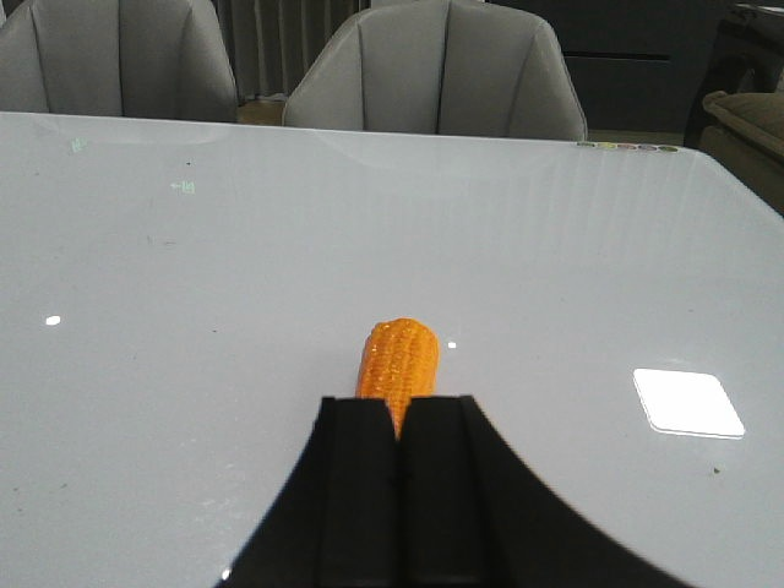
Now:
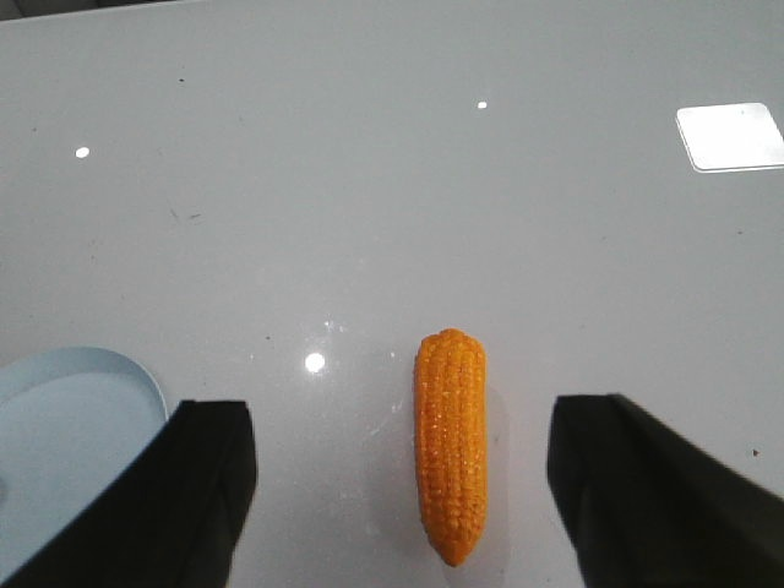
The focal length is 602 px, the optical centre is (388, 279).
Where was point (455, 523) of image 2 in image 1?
hidden
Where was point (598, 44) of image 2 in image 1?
[562, 187]
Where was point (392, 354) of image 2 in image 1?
[342, 357]
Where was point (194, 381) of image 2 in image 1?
[125, 355]
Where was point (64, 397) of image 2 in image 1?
out of view
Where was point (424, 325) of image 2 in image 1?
hidden
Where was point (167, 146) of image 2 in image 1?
[160, 198]
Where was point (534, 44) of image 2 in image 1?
[507, 180]
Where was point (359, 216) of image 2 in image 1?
[330, 260]
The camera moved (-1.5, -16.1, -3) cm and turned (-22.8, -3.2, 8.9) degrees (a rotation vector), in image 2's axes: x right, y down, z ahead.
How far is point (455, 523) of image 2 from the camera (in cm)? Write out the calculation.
In image 1: hidden, so can't triangulate
Estimated depth ≈ 32.4 cm
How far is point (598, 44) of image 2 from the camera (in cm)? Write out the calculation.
In image 1: (562, 187)
Lens distortion: small
Without the rotation = (562, 187) rotated by (22.8, 3.2, -8.9) degrees = (592, -130)
Shift in y = -130 - 44 = -174 px
Pixels from centre = -130 - 279 = -409 px
Depth = (focal length * move down - pixels from centre * move ahead) / shift = (602 * (-16.1) - (-409) * (-3)) / (-174) = (-9692.2 - 1227) / (-174) = -10919.2 / (-174) = 62.8 cm
